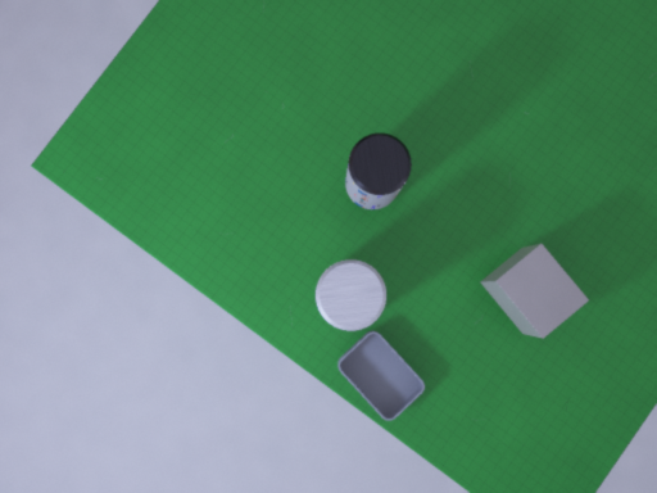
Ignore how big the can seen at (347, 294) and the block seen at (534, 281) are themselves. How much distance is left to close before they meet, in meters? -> 0.12
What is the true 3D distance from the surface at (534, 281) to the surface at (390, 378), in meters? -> 0.20
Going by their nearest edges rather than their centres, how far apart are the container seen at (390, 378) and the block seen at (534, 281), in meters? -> 0.13
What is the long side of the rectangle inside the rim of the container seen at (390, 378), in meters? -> 0.09
